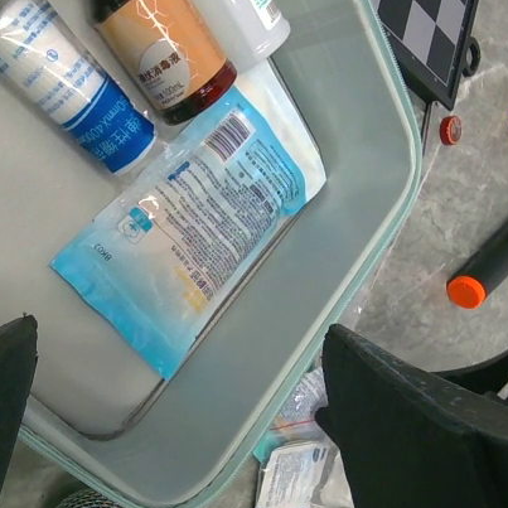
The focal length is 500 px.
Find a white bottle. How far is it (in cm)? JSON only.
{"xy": [237, 5], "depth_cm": 24.3}
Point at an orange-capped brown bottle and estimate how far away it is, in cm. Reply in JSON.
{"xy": [146, 18], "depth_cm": 21.8}
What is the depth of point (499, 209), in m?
0.53
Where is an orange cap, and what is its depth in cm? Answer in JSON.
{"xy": [467, 291], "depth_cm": 46.6}
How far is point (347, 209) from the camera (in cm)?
30.7
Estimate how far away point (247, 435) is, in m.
0.23
